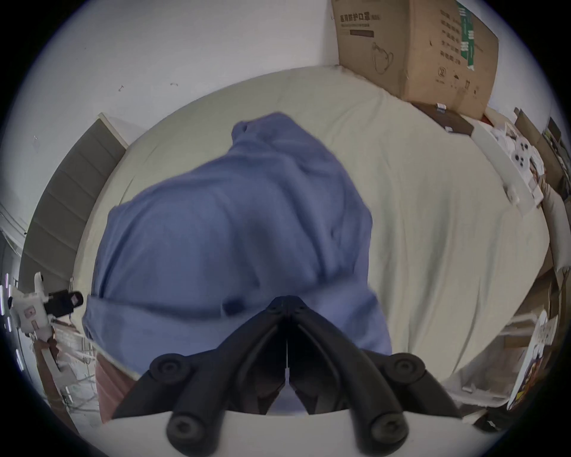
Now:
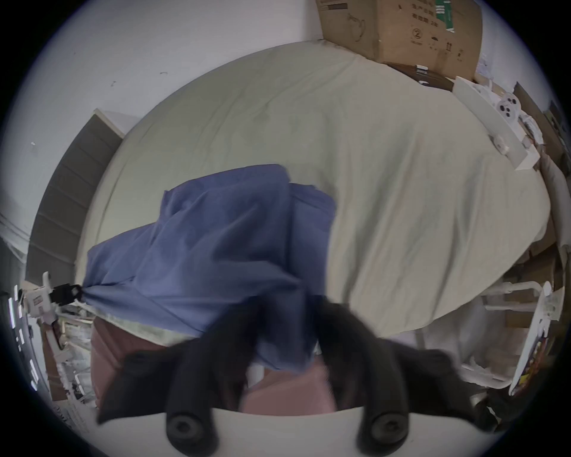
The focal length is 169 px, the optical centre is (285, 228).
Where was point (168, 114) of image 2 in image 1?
[179, 133]
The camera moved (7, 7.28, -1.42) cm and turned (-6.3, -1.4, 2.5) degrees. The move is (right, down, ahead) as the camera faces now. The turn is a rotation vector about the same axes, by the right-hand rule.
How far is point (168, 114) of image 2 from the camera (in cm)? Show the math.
Match in image 1: (179, 133)
Lens distortion: too large to triangulate
Estimated depth ≈ 45.0 cm
